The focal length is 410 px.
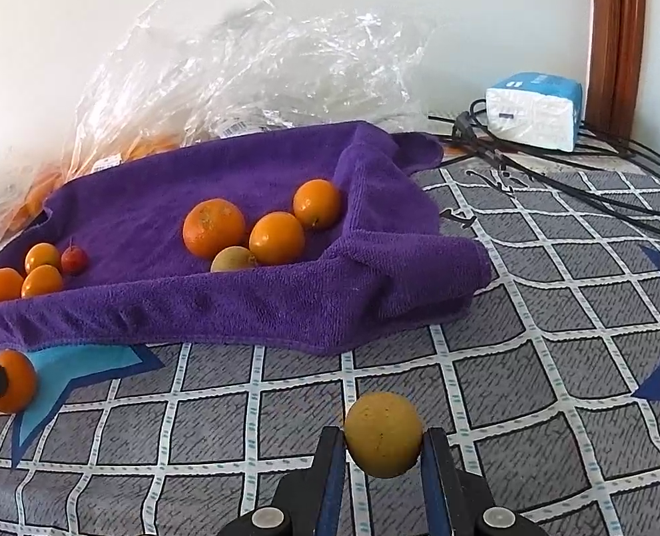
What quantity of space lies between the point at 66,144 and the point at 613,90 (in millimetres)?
722

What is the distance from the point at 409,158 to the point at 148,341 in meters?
0.240

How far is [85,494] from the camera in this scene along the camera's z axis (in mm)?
141

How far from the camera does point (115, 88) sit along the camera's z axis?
16.83 inches

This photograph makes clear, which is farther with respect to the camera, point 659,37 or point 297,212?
point 659,37

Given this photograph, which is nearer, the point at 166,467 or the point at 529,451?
the point at 529,451

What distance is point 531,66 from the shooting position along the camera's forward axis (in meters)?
0.457

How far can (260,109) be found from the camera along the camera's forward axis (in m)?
0.396

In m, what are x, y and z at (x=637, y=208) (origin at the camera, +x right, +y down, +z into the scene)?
(0.231, -0.057, 0.250)

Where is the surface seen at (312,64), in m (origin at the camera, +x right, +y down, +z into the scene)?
(-0.024, -0.220, 0.403)

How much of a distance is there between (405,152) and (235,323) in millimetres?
212

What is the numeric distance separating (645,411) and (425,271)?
0.369 ft

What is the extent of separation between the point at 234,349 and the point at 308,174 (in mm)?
184

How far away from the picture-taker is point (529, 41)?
438 mm

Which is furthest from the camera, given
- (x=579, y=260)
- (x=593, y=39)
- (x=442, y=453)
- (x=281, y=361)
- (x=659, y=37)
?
(x=593, y=39)

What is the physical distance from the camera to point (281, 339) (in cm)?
19.2

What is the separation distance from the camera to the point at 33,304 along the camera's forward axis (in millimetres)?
210

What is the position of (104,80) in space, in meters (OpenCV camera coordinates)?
(-0.281, -0.240, 0.415)

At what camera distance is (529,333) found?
0.537 feet

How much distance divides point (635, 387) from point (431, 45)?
457 millimetres

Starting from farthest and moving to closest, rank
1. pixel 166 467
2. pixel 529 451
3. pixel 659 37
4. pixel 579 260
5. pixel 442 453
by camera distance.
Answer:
pixel 659 37 > pixel 579 260 > pixel 166 467 > pixel 529 451 > pixel 442 453

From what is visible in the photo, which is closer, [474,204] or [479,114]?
[474,204]

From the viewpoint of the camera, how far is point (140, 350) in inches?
8.35
